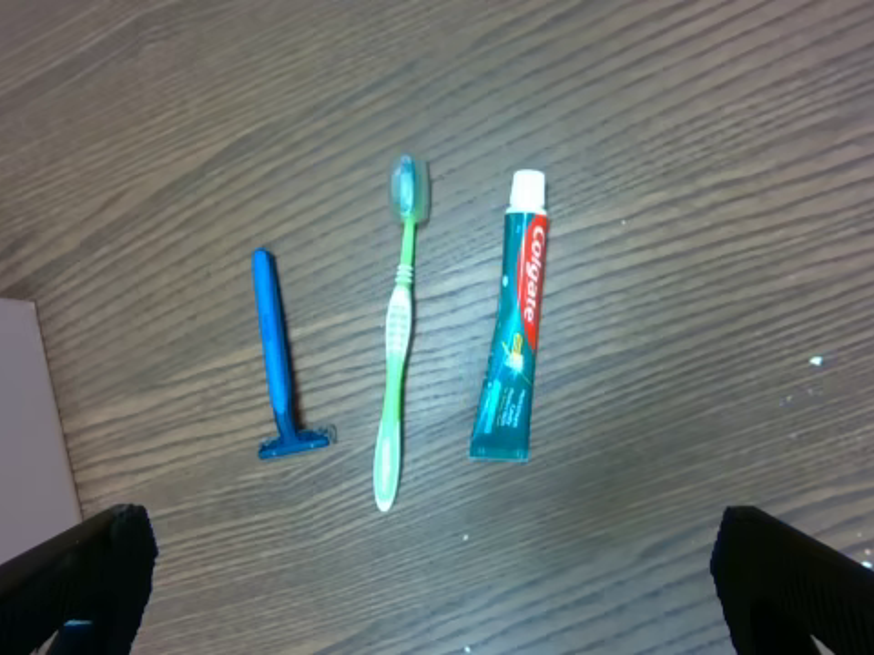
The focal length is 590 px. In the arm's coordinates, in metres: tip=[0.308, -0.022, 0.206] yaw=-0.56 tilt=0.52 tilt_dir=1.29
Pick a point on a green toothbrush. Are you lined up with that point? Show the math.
Green toothbrush: pixel (406, 181)
Going straight down, the gripper lands at: (488, 423)
Gap right in the image ≈ -0.043 m
Gap up in the image ≈ 0.124 m
Image right, in the arm's axes = (cos(yaw), sin(yaw)) = (cos(-0.56), sin(-0.56)) = (0.847, -0.531)
Image up, in the arm's axes = (-sin(yaw), cos(yaw)) = (0.531, 0.847)
Move = gap right × image right + gap up × image up = -0.043 × (0.847, -0.531) + 0.124 × (0.531, 0.847) = (0.029, 0.128) m
Goal = tip + move = (0.308, -0.022) + (0.029, 0.128) = (0.337, 0.106) m
Length of the move = √(0.029² + 0.128²) = 0.131 m
Lined up (within 0.02 m)? 0.131 ≥ 0.02, so no
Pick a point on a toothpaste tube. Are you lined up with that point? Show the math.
Toothpaste tube: pixel (499, 439)
Going straight down, the gripper lands at: (488, 423)
Gap right in the image ≈ 0.005 m
Gap up in the image ≈ -0.008 m
Image right, in the arm's axes = (cos(yaw), sin(yaw)) = (cos(-0.56), sin(-0.56)) = (0.847, -0.531)
Image up, in the arm's axes = (-sin(yaw), cos(yaw)) = (0.531, 0.847)
Move = gap right × image right + gap up × image up = 0.005 × (0.847, -0.531) + (-0.008) × (0.531, 0.847) = (0.000, -0.009) m
Goal = tip + move = (0.308, -0.022) + (0.000, -0.009) = (0.308, -0.031) m
Length of the move = √(0.000² + (-0.009)²) = 0.009 m
Lined up (within 0.02 m)? 0.009 < 0.02, so yes
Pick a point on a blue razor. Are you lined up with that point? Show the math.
Blue razor: pixel (294, 443)
Going straight down, the gripper lands at: (488, 423)
Gap right in the image ≈ -0.105 m
Gap up in the image ≈ -0.014 m
Image right, in the arm's axes = (cos(yaw), sin(yaw)) = (cos(-0.56), sin(-0.56)) = (0.847, -0.531)
Image up, in the arm's axes = (-sin(yaw), cos(yaw)) = (0.531, 0.847)
Move = gap right × image right + gap up × image up = -0.105 × (0.847, -0.531) + (-0.014) × (0.531, 0.847) = (-0.096, 0.044) m
Goal = tip + move = (0.308, -0.022) + (-0.096, 0.044) = (0.212, 0.022) m
Length of the move = √((-0.096)² + 0.044²) = 0.106 m
Lined up (within 0.02 m)? 0.106 ≥ 0.02, so no
